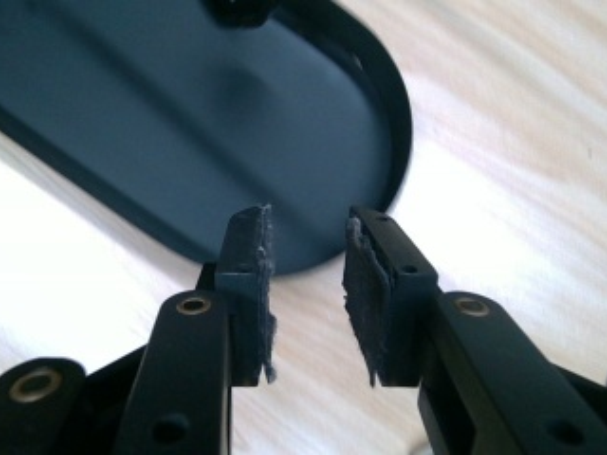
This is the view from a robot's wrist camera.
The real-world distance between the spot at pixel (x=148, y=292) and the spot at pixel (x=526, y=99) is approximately 24.9 cm.
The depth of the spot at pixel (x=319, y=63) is 24.2 cm.
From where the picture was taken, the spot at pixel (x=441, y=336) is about 7.1 cm away.
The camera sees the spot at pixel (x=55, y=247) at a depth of 21.4 cm.
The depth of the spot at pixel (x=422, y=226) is 24.1 cm.
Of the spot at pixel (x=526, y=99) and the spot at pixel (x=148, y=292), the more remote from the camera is the spot at pixel (x=526, y=99).
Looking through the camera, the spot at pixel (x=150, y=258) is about 22.0 cm away.
